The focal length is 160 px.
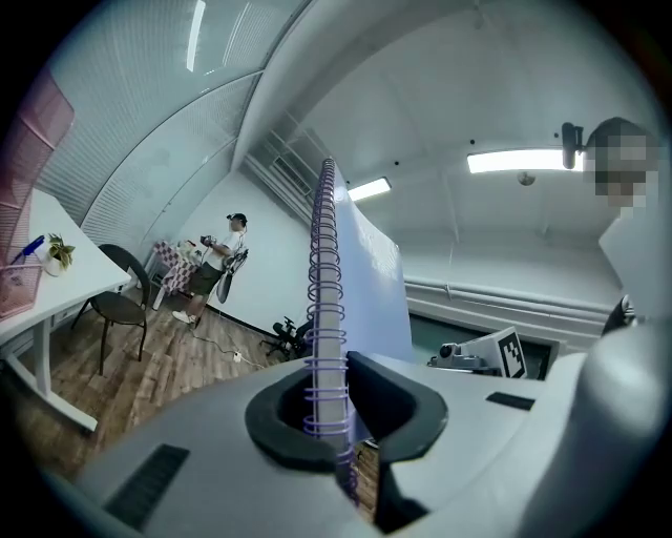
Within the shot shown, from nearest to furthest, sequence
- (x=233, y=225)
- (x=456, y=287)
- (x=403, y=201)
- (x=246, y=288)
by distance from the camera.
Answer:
(x=456, y=287), (x=233, y=225), (x=403, y=201), (x=246, y=288)

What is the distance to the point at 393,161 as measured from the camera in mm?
2068

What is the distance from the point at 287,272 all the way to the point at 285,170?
6.973ft

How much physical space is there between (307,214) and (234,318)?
104.11 inches

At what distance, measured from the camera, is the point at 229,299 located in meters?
2.678

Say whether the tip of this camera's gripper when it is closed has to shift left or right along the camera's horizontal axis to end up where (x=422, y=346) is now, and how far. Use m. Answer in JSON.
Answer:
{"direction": "right", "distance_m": 1.210}

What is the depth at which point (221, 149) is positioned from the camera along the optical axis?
142.4 cm

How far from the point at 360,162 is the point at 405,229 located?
1.511 meters

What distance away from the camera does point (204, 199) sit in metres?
2.189

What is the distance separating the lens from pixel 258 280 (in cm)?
305.7

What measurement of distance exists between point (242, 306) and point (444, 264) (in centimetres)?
371.2

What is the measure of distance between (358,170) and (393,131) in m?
0.906

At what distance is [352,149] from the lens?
2190 millimetres

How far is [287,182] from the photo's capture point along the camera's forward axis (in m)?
2.788

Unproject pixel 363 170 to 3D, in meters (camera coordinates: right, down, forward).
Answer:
(0.422, -1.765, 2.441)

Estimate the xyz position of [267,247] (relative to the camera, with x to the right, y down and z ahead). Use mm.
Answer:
(-1521, -540, 3156)

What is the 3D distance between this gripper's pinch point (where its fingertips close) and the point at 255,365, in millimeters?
2439

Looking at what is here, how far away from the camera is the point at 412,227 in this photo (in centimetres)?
281.2

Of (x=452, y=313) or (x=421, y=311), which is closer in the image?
(x=452, y=313)

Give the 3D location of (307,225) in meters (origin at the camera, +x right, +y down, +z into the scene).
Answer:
(-0.803, -1.190, 3.824)

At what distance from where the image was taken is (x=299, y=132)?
214.1 cm

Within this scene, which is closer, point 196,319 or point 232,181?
point 196,319

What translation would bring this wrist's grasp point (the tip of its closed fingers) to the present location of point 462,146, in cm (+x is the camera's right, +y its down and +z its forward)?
(150.7, -161.2, 122.9)

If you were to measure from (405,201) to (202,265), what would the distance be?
323.5 centimetres

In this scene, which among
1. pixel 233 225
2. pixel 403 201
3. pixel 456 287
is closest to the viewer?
pixel 456 287

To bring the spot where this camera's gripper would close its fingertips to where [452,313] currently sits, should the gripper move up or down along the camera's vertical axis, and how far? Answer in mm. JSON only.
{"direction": "down", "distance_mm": 485}

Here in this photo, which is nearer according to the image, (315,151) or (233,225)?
(233,225)
